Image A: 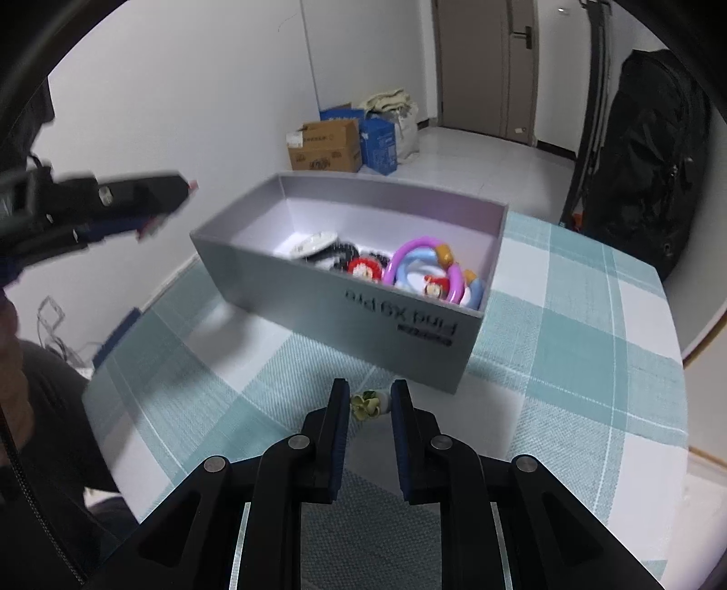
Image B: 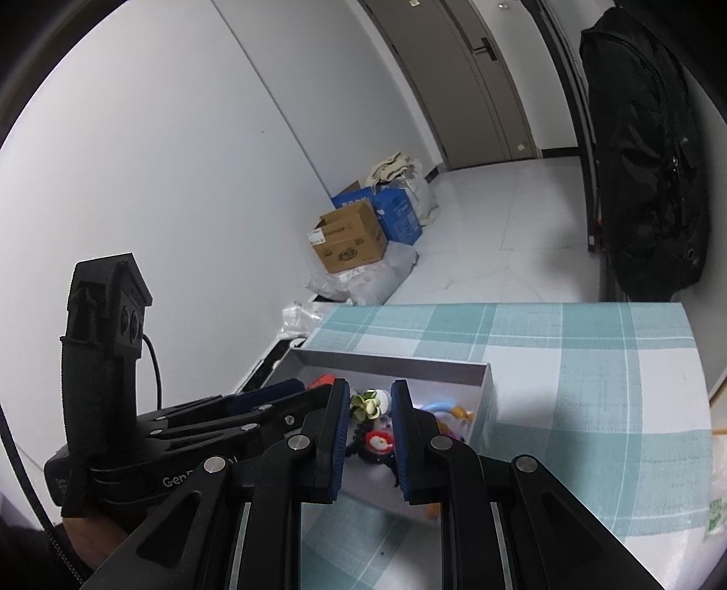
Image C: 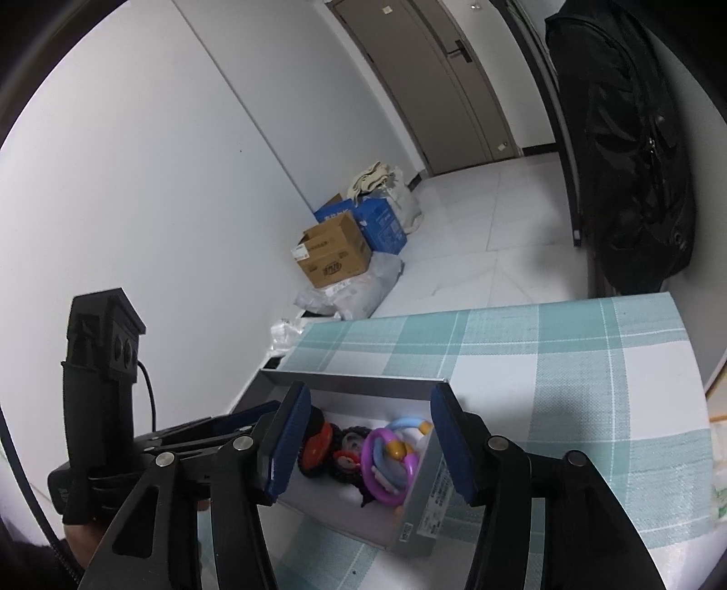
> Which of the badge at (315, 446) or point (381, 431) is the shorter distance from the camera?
point (381, 431)
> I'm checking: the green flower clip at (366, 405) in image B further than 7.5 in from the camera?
no
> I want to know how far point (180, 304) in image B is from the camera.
~30.8 in
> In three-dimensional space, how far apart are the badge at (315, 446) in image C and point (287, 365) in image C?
~6.6 in
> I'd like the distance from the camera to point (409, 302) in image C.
~41.1 in
